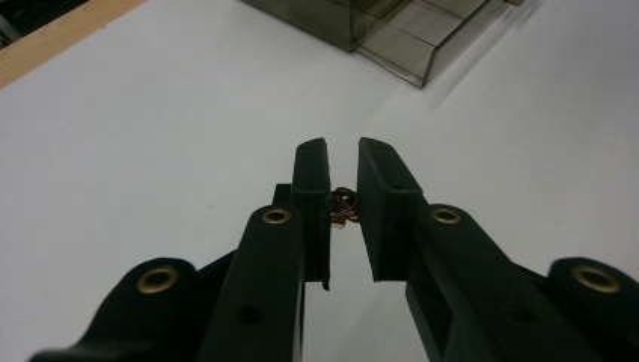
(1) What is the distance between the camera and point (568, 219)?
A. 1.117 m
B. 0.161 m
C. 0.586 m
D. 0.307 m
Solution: B.
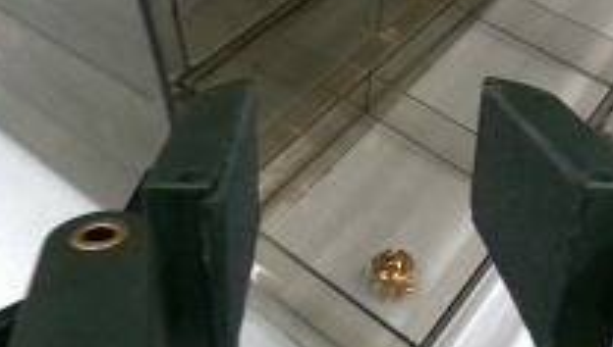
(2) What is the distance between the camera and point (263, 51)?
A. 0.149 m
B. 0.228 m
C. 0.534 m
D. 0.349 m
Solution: A.
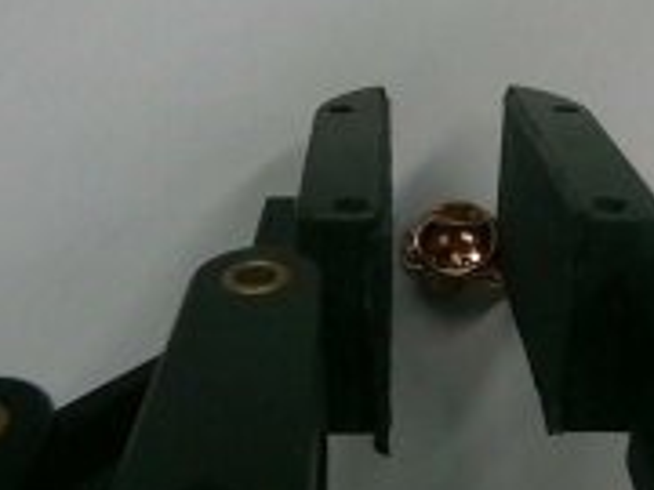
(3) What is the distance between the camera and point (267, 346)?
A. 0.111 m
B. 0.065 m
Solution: B.
